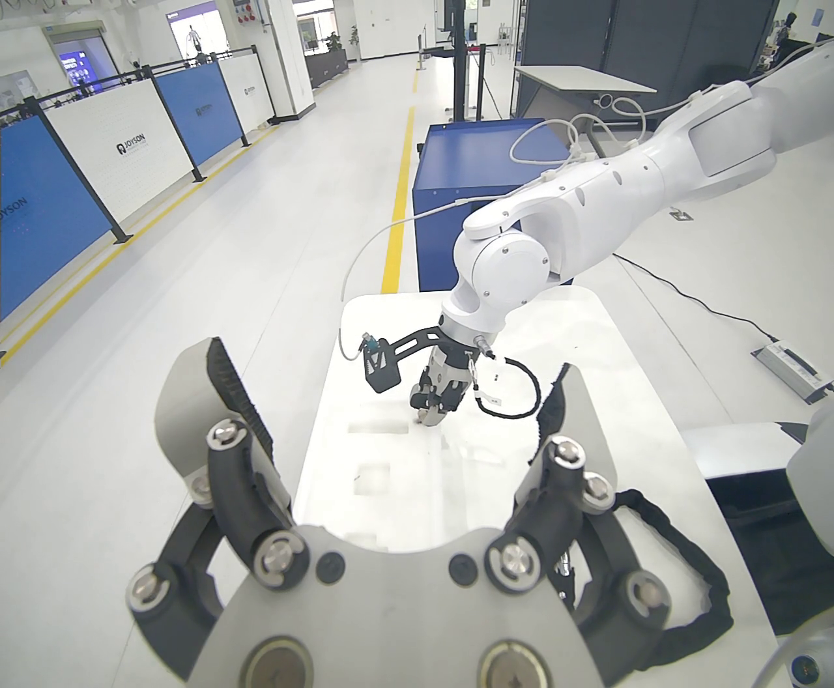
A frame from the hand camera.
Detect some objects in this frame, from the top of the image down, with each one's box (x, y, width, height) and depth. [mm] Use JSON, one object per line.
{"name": "dark gray partition screen", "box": [517, 0, 95, 112], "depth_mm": 2796}
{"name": "wall display screen", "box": [166, 1, 63, 57], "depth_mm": 4163}
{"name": "white partition panel", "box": [219, 54, 55, 78], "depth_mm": 4264}
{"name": "blue partition panel", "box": [157, 63, 86, 102], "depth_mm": 3467}
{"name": "white folding table", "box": [515, 65, 141, 92], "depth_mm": 1779}
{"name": "white partition panel", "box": [47, 81, 145, 141], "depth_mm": 2628}
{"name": "blue metal cabinet", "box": [412, 119, 156, 172], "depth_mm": 822}
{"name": "white folding table", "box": [294, 287, 482, 401], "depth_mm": 448}

